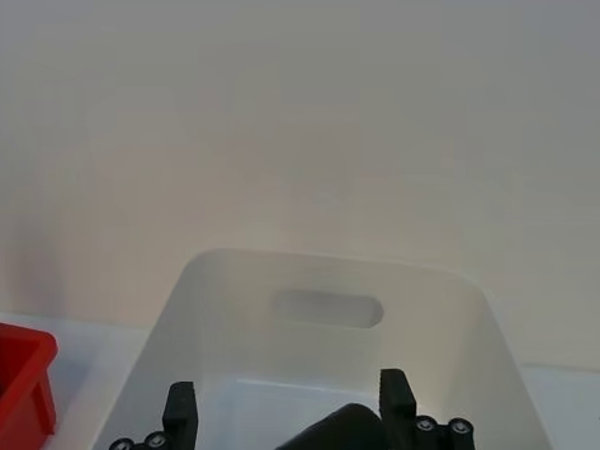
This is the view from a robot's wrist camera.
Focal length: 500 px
I'd like the distance from the camera to the spot at pixel <359, 337>. I need it in cm.
36.1
What distance is the spot at pixel <352, 65> from the camera at (cm)?
30.4
The spot at pixel <372, 212> — depth (cm)?
35.4
depth from camera for the spot at pixel <504, 260>
I need it in cm.
36.6
